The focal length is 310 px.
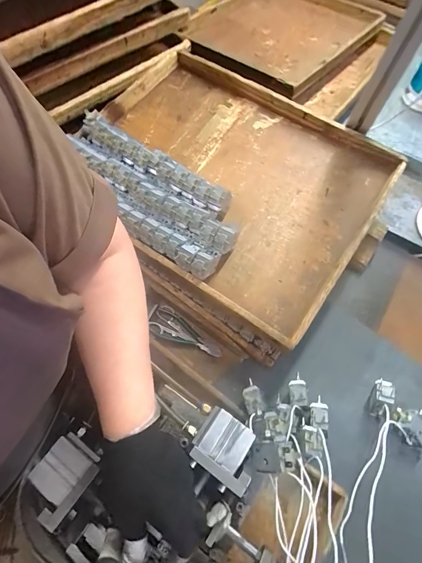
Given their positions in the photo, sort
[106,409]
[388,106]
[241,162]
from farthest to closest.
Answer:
[388,106] → [241,162] → [106,409]

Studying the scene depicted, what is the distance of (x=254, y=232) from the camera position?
520 millimetres

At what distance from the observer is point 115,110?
1.868 ft

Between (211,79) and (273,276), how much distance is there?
444mm

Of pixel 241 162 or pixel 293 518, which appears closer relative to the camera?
pixel 293 518

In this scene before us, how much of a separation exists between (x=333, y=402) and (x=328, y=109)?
706 millimetres

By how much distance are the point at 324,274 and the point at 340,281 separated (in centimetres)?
15.1

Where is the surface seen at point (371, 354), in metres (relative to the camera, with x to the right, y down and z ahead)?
(0.274, 0.124, 0.536)

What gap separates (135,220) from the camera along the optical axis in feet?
1.496

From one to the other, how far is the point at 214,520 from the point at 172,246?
1.089ft

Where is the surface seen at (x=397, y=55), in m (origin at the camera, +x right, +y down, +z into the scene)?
(0.287, -0.348, 0.481)

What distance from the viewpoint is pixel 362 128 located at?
0.551 meters

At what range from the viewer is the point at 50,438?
42.5 cm

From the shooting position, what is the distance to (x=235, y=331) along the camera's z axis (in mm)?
492

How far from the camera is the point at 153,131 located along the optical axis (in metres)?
0.592

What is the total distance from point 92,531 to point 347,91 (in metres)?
1.015

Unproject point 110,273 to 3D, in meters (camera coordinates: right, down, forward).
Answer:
(-0.099, -0.008, 0.308)

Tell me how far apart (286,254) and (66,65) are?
2.121ft

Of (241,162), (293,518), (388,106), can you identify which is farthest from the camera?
(388,106)

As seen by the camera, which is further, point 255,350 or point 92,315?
point 255,350

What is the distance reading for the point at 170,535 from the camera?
0.299 m

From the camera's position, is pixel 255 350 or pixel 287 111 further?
pixel 287 111

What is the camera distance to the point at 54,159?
0.232 metres
